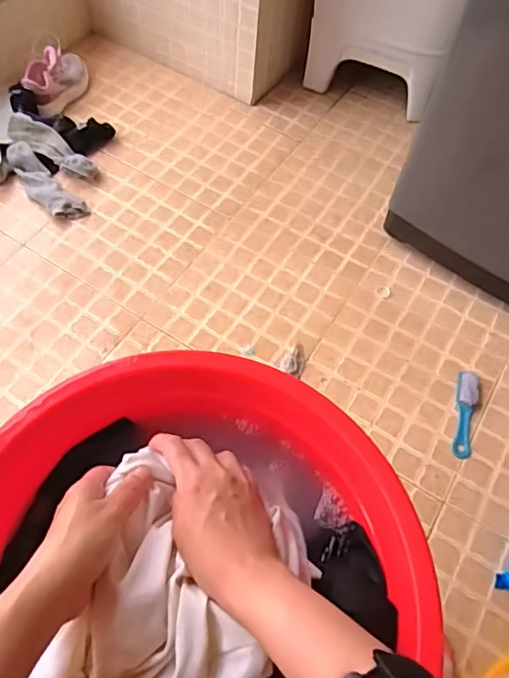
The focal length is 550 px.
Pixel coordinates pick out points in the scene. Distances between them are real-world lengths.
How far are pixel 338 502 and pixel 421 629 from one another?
0.13m

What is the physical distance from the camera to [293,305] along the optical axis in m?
1.06

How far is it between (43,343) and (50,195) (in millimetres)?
331

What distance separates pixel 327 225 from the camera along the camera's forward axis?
1162 millimetres

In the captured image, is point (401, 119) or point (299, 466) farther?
point (401, 119)

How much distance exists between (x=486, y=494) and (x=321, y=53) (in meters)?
1.03

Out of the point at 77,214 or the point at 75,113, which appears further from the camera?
the point at 75,113

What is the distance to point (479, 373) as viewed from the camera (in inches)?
39.72

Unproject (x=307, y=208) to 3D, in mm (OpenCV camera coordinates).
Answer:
(115, -284, 1190)

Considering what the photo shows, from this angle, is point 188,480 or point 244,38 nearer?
point 188,480

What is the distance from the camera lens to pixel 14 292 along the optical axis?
104.8cm

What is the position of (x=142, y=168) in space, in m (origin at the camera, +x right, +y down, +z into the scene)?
(-0.251, -0.384, 1.209)

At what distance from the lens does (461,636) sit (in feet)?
2.66

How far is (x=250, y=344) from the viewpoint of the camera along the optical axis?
3.357 feet

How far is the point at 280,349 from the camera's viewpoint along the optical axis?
1011 millimetres

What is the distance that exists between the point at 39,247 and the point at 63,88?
444 millimetres

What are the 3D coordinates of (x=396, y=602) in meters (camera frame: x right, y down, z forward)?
(0.113, 0.210, 0.455)

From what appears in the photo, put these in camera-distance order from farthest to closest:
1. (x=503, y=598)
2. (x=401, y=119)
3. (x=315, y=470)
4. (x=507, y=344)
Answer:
(x=401, y=119) → (x=507, y=344) → (x=503, y=598) → (x=315, y=470)

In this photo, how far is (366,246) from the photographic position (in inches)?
44.75

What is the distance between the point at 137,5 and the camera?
132.4 cm

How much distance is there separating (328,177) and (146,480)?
943 mm

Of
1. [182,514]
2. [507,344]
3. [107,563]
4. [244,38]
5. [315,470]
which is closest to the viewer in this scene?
[107,563]

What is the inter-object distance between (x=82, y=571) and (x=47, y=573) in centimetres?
2.6
